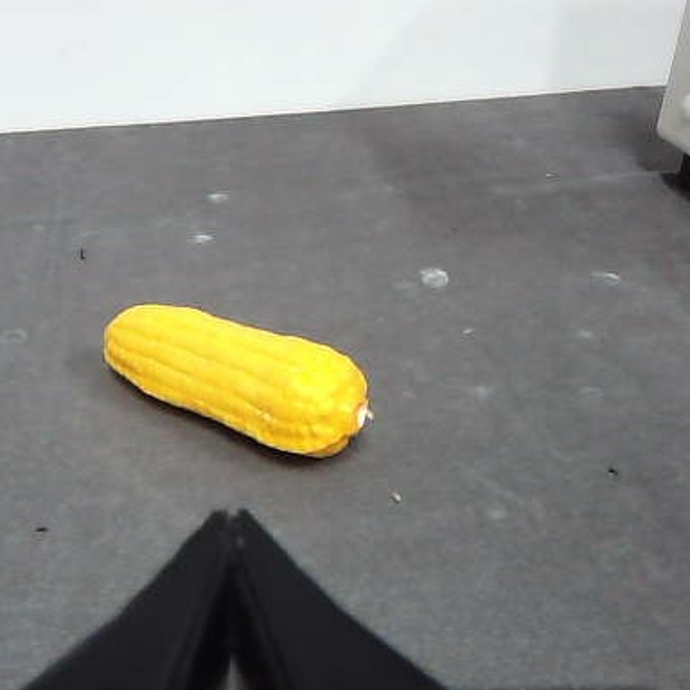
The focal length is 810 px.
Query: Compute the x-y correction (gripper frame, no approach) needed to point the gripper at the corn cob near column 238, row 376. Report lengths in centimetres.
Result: right: 0.3 cm and down: 4.2 cm
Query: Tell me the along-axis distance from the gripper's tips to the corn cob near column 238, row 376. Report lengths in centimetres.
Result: 19.5 cm
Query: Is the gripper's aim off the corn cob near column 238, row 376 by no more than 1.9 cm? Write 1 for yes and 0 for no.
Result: 0
